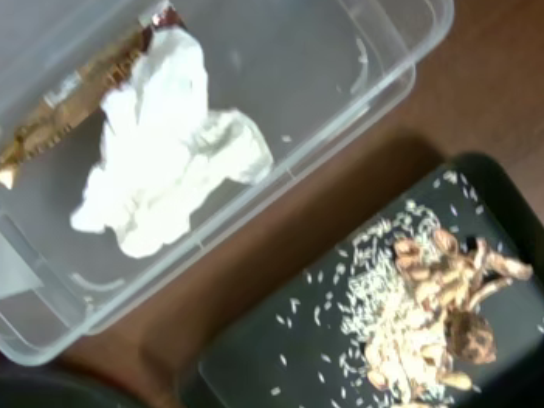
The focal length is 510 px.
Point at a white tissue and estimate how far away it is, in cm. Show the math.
Position in the image: (179, 146)
Edge pixels: (107, 95), (192, 213)
Span in the image = √((192 - 107)² + (213 - 95)²) = 145 px
True span ≈ 9.2 cm
Distance = focal length × true span / span in the image = 510 × 9.2 / 145 = 32.4 cm
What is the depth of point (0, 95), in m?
0.374
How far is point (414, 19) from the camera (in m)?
0.292
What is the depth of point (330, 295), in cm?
38.0
